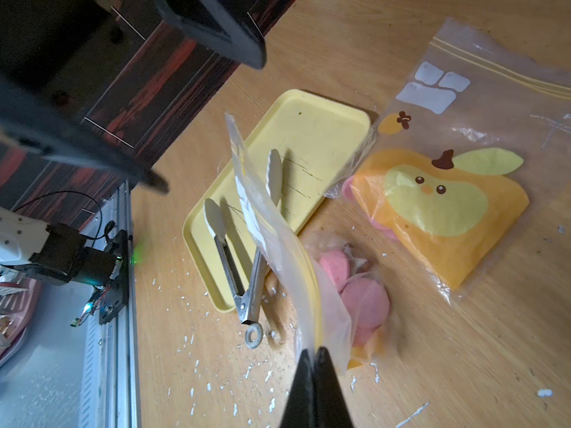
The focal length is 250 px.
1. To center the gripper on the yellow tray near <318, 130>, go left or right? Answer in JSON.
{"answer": "right"}
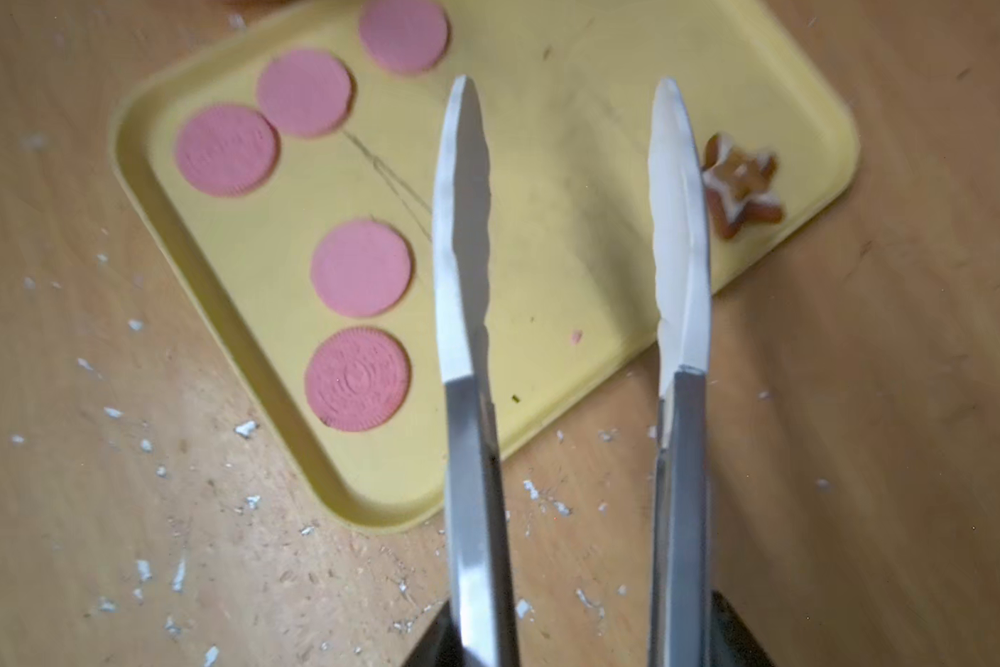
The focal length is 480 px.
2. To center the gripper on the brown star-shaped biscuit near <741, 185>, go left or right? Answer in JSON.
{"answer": "right"}
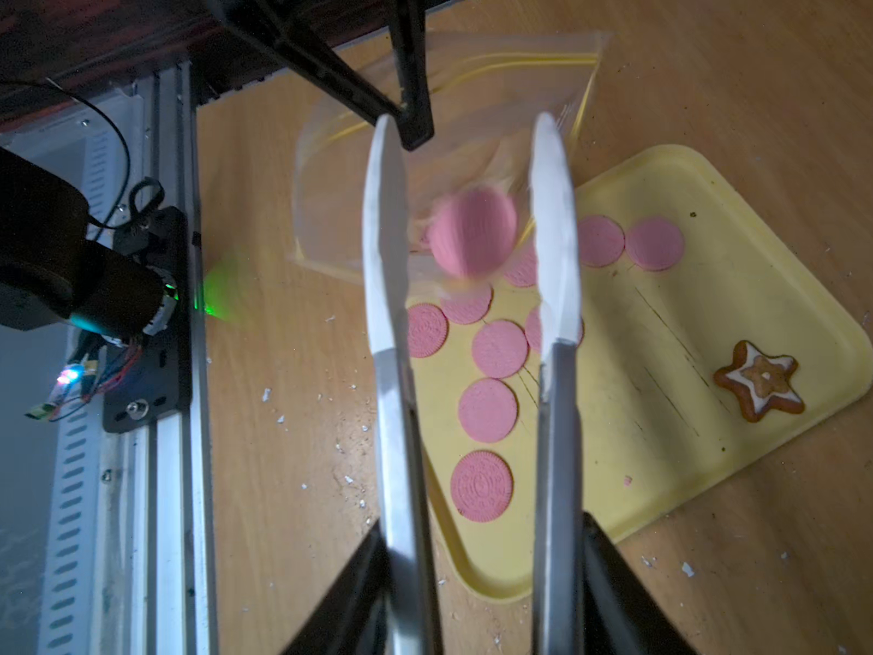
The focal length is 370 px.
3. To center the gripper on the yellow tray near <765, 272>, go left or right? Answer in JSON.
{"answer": "right"}
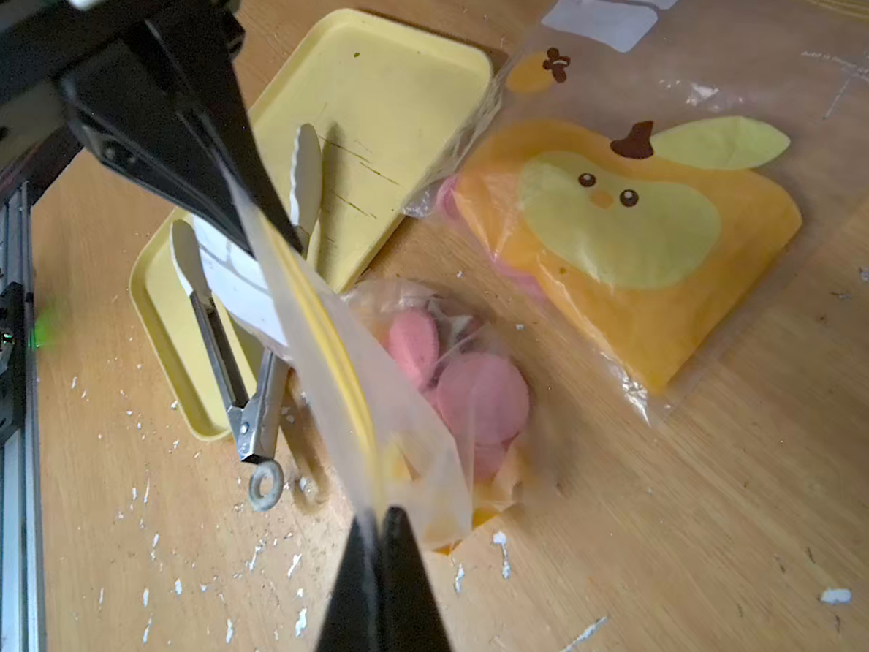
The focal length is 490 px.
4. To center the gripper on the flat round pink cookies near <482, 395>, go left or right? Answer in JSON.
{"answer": "right"}
